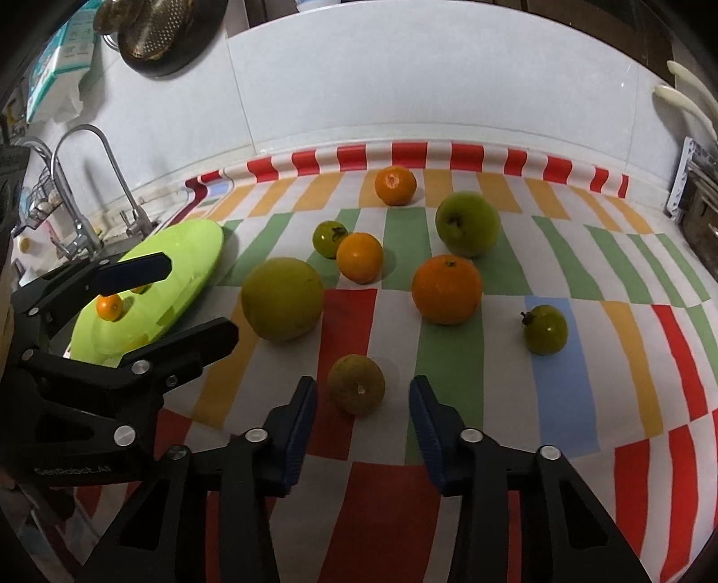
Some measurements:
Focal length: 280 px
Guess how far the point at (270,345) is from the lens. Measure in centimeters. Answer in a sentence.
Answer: The z-distance from the camera to the point at (270,345) is 16.6 cm.
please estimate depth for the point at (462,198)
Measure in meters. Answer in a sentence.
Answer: Looking through the camera, the point at (462,198) is about 0.175 m away.
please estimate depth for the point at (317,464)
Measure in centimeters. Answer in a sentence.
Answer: The point at (317,464) lies at roughly 11.5 cm from the camera.
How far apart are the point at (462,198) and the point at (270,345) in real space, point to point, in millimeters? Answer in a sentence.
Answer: Between the point at (462,198) and the point at (270,345), the distance is 163 mm.
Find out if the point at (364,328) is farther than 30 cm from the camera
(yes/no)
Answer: no
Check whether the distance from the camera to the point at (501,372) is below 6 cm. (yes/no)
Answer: no
